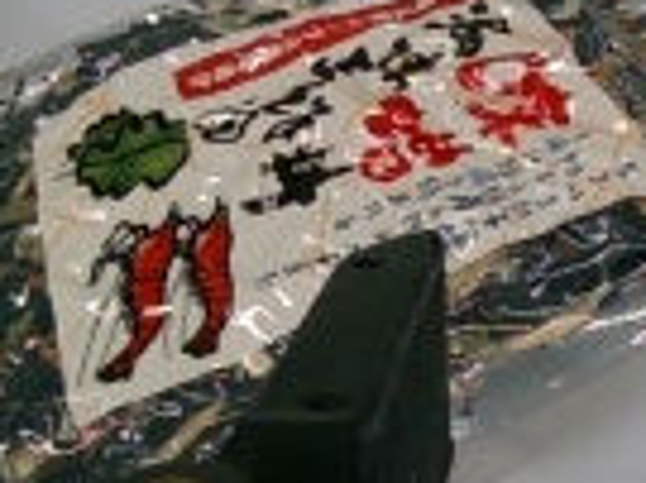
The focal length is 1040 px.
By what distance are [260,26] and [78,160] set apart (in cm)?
5.5

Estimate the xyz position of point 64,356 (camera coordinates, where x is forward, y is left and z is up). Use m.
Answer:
(0.207, 0.045, -0.021)

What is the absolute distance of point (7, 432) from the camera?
20.0 cm

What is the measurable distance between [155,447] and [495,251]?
67 mm

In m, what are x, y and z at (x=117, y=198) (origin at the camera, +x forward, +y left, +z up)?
(0.233, 0.041, 0.009)

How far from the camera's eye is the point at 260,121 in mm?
237

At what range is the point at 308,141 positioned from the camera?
0.227 metres

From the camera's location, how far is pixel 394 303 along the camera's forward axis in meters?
0.088

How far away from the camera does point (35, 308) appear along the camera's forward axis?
21.9 cm

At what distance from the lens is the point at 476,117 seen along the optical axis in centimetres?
21.9

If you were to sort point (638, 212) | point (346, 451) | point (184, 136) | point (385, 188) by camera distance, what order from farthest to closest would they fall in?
1. point (184, 136)
2. point (385, 188)
3. point (638, 212)
4. point (346, 451)

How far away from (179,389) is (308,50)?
9.6 cm

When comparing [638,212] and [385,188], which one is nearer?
[638,212]

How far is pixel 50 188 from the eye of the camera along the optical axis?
244 mm

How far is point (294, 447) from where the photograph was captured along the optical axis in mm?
73

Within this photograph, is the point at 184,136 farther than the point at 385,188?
Yes

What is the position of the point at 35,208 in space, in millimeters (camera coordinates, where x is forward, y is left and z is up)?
(241, 58, 7)

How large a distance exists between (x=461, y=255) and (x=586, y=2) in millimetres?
85

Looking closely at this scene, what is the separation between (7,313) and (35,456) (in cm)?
3.7

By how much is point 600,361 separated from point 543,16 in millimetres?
91

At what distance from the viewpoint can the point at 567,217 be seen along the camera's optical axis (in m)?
0.193

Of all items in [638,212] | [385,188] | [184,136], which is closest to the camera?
[638,212]
